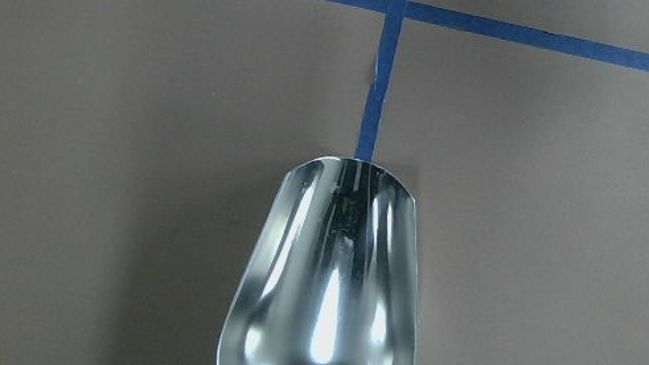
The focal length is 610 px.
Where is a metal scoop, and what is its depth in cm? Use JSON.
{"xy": [317, 343], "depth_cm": 30.5}
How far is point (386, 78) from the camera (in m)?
0.343
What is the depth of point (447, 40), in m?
0.345
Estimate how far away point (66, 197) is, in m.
0.335
